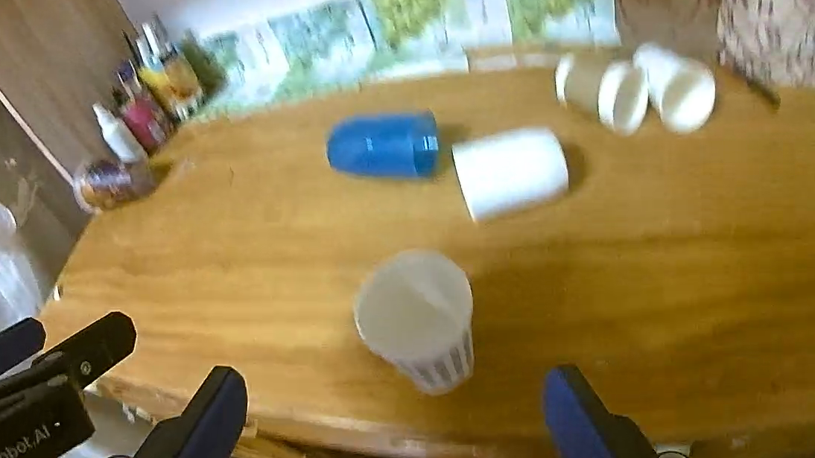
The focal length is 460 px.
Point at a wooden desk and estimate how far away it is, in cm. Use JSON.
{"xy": [651, 289], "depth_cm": 31.8}
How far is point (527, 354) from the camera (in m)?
0.320
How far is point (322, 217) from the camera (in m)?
0.470
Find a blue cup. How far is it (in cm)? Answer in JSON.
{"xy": [383, 145], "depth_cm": 43.3}
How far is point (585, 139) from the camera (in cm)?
43.4
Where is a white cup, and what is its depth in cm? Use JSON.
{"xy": [511, 171], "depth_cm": 37.5}
